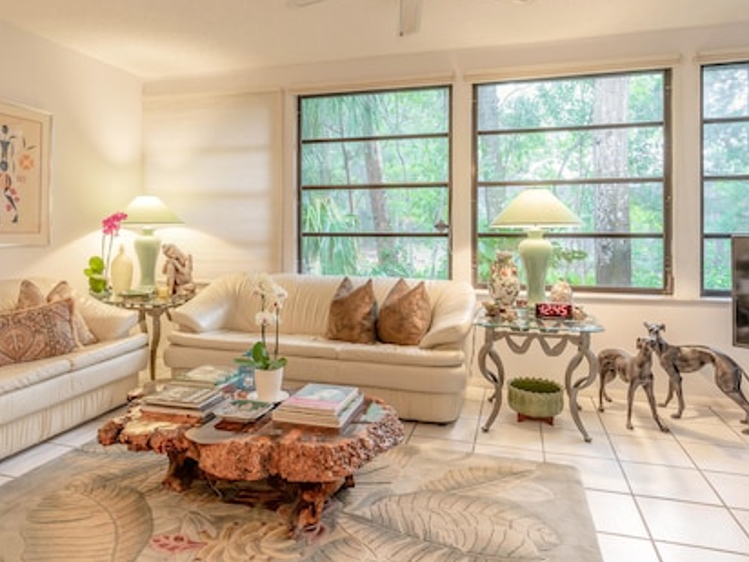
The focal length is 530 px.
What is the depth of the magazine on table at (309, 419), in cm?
220.2
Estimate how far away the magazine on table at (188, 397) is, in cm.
241.0
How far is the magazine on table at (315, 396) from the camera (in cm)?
229.1
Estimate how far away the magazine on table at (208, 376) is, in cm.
263.5
